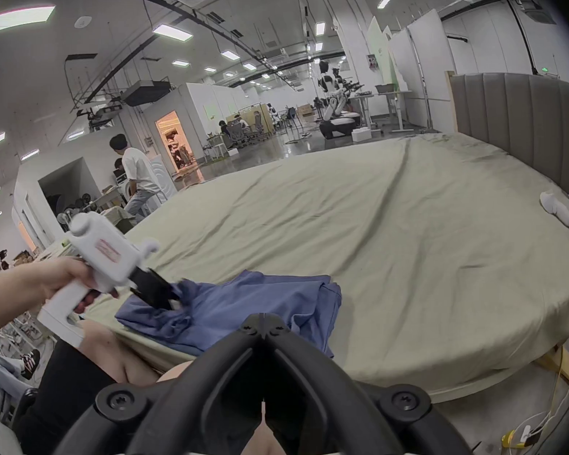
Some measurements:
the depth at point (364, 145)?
about 1043 mm

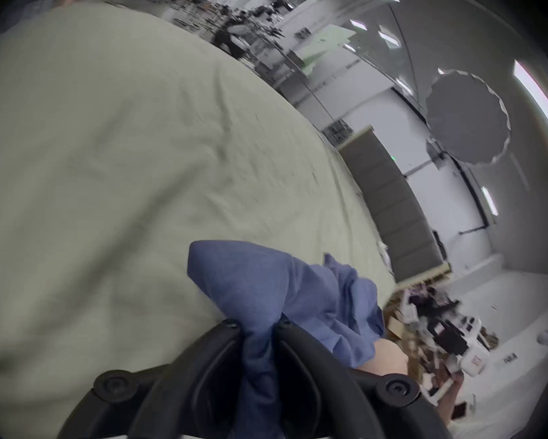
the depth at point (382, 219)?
about 1183 mm

